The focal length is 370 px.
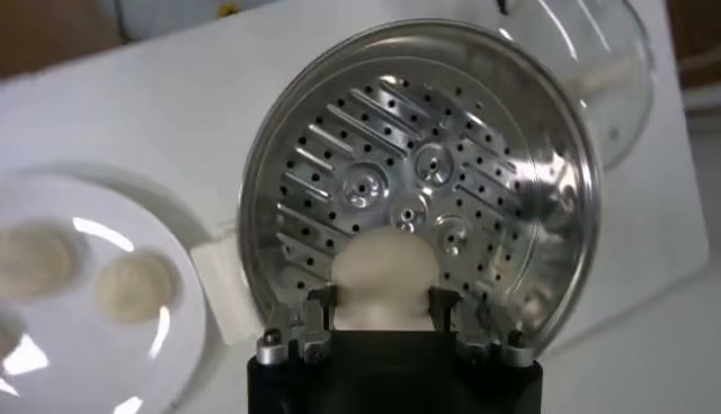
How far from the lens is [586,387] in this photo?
1.683 feet

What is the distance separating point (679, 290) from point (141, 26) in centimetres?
123.3

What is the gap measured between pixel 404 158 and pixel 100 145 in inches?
13.63

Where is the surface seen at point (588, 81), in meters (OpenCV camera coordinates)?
(0.296, -0.171, 0.489)

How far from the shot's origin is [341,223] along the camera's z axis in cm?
33.9

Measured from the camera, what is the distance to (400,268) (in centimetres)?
23.5

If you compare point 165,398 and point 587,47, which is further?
point 587,47

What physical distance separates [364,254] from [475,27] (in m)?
0.187

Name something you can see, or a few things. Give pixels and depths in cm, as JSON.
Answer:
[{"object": "perforated tray", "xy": [414, 196], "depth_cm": 35.3}, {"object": "baozi", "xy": [382, 277], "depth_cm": 23.3}]

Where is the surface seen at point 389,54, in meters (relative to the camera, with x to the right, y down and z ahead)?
(0.021, -0.136, 0.322)

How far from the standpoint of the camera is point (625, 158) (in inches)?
23.21

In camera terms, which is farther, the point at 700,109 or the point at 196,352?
the point at 700,109

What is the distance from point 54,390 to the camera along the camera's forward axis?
1.417 feet

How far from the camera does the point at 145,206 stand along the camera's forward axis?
43.8 centimetres

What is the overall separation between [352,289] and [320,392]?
0.108m

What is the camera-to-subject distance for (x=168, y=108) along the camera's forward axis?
1.425 feet

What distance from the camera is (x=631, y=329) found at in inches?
23.21

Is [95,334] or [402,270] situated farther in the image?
[95,334]
